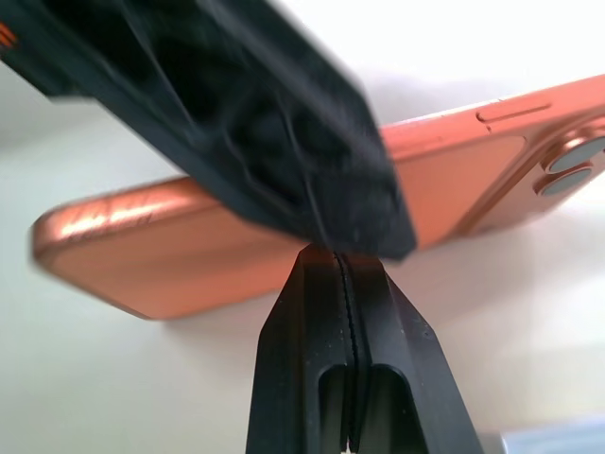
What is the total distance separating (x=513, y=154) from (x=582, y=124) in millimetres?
18

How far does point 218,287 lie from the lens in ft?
0.365

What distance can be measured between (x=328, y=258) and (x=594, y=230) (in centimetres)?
13.5

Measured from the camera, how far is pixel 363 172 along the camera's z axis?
62mm

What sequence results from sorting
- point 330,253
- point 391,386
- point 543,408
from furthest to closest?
1. point 543,408
2. point 330,253
3. point 391,386

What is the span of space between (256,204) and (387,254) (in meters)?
0.026

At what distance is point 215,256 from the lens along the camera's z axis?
89 millimetres

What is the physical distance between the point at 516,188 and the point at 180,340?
124mm

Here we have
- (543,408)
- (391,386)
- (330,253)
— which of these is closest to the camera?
(391,386)

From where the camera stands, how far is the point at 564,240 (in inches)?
5.87

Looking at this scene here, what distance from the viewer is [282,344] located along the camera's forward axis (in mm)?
62

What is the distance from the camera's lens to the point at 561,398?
0.407 ft

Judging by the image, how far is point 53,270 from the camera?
0.255ft

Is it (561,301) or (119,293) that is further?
(561,301)

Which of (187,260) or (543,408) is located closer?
(187,260)

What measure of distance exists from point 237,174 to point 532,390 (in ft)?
0.418

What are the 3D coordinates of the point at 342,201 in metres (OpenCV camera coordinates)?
(0.008, -0.004, 0.062)

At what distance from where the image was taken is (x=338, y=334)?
0.202 feet

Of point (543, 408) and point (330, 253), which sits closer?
point (330, 253)

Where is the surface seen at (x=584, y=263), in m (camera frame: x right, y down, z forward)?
(0.113, 0.014, 0.145)

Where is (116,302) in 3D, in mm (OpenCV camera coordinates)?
(-50, 21, 103)

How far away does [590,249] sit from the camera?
14.8cm
